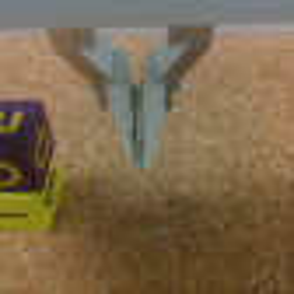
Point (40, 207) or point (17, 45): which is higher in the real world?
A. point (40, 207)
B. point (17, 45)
A. point (40, 207)

